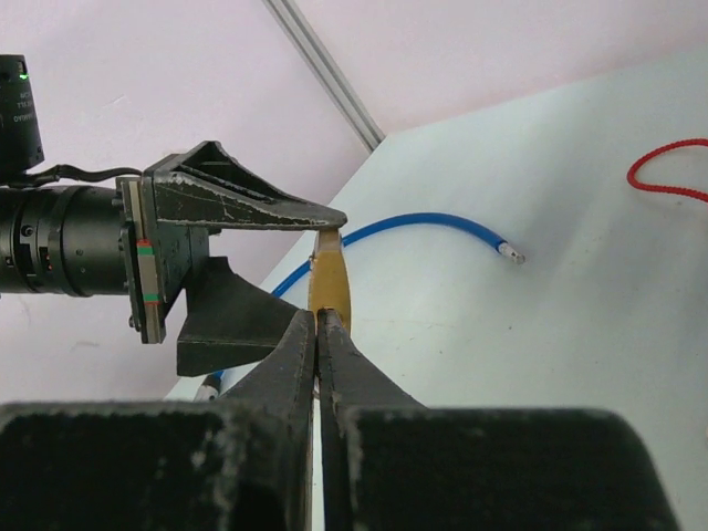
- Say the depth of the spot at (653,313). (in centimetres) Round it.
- 32 cm
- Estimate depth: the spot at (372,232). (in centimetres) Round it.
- 63 cm
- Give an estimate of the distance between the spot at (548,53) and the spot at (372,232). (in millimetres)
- 310 mm
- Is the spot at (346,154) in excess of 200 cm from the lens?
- no
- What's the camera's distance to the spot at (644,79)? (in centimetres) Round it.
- 52 cm
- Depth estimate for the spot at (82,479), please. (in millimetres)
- 30 mm
